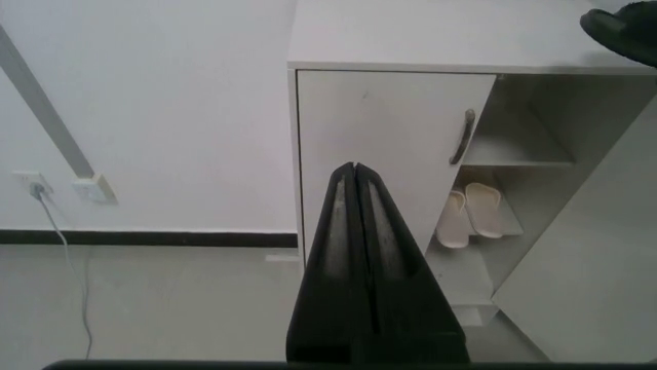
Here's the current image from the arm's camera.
Tell which is farther away: the surface at (x=33, y=239) or the closed door at (x=391, y=144). Return JSON.
Answer:
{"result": "surface at (x=33, y=239)"}
i need the depth for the surface at (x=257, y=263)
(Unit: centimeters) Return JSON.
Answer:
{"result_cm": 107.8}
Camera-to-surface at (x=123, y=111) range, in centimeters? Return JSON.
Answer:
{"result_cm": 75.7}
Depth to the surface at (x=202, y=33), please. (Unit: centimeters) Return JSON.
Answer:
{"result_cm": 64.0}
Tell me how far into the scene the surface at (x=431, y=97) sits, measured from the camera. (Unit: centimeters) Return JSON.
Answer:
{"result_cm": 42.6}
From this vantage point, how far off is the surface at (x=414, y=224), in centimeters? Return JSON.
Answer:
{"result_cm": 61.3}
